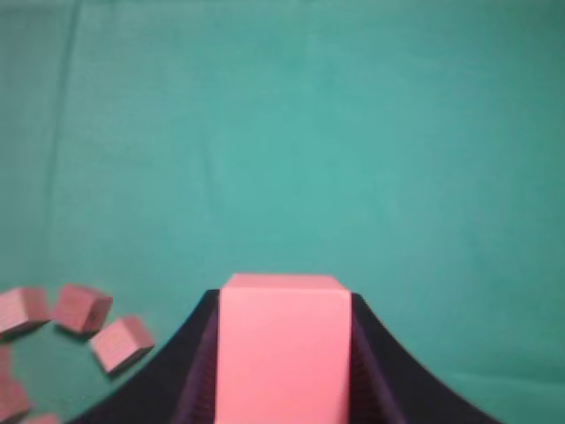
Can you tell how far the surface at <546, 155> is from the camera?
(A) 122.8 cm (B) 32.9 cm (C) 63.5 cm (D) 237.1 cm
B
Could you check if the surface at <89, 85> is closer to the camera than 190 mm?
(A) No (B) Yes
A
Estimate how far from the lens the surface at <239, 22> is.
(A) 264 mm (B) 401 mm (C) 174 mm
B
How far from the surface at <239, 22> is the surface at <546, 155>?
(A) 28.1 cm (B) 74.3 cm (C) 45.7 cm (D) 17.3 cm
A
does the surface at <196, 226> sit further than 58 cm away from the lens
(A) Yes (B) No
B
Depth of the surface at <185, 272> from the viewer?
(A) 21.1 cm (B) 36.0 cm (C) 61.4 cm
B
